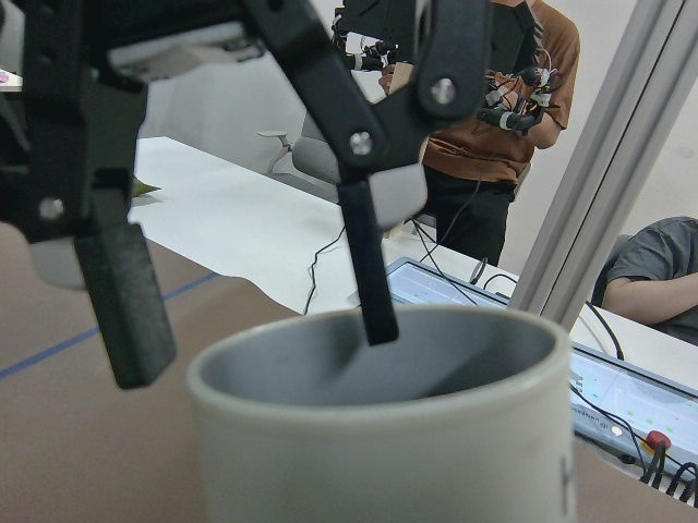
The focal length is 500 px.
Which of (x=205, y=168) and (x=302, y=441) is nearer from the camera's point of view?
(x=302, y=441)

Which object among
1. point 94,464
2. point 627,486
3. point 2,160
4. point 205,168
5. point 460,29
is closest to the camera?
point 460,29

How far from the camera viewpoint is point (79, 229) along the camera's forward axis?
12.6 cm

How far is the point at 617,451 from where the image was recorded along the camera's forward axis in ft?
2.25

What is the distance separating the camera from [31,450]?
39.0 cm

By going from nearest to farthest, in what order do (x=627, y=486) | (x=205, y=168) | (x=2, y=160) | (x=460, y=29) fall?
(x=460, y=29)
(x=2, y=160)
(x=627, y=486)
(x=205, y=168)

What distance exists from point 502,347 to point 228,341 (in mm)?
73

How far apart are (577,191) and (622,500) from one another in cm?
30.3

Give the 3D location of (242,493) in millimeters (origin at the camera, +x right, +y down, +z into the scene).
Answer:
(-20, 43, 94)

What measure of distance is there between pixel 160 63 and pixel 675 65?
0.40 metres

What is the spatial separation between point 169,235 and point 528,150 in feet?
3.61

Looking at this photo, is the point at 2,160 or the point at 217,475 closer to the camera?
the point at 217,475

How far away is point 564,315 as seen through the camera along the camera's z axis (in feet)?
1.55

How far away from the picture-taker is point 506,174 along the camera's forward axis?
1529 millimetres

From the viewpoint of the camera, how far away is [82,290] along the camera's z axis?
0.442 feet

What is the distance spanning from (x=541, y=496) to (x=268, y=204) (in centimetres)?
120.8

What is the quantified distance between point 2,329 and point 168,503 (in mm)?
272

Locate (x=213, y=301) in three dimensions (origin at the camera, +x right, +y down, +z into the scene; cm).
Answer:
(-17.1, 5.2, 63.0)

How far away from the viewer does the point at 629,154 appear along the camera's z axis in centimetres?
41.0

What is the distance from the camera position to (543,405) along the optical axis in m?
0.09

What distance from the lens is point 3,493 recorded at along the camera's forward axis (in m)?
0.35

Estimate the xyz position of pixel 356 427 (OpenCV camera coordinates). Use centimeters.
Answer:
(0.1, 2.7, 8.1)

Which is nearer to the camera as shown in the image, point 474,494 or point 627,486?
point 474,494
